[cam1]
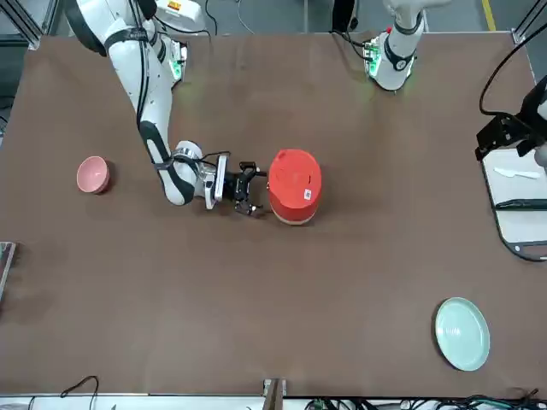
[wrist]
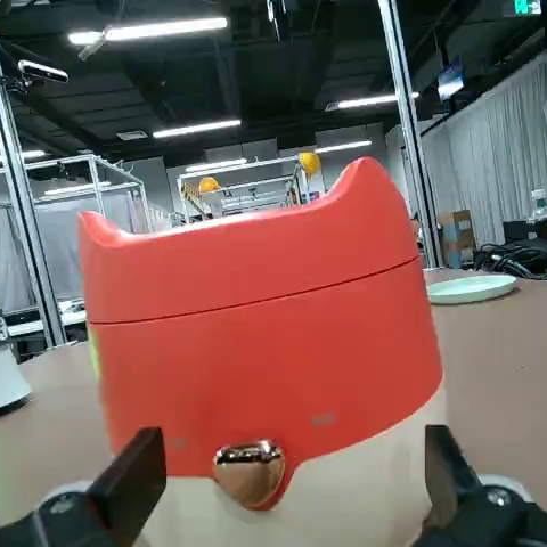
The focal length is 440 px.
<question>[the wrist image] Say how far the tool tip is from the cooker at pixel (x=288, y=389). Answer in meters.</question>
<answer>0.015</answer>
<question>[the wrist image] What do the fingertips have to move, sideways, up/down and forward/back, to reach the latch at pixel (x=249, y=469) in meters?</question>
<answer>0.017 to the left, then 0.014 down, then 0.001 back</answer>
